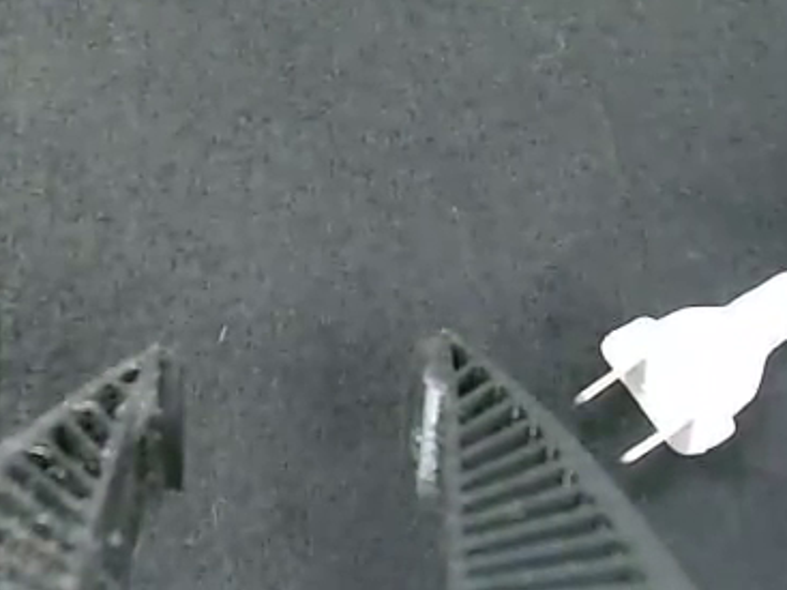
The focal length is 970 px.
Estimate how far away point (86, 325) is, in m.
0.170
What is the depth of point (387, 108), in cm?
18.3
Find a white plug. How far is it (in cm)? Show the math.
Location: (691, 365)
Edges: (687, 309), (727, 438)
Span in the image = √((727 − 687)² + (438 − 309)²) = 135 px
Physical span ≈ 2.1 cm
Depth = focal length × physical span / span in the image = 970 × 2.1 / 135 = 15.1 cm
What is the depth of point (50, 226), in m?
0.175
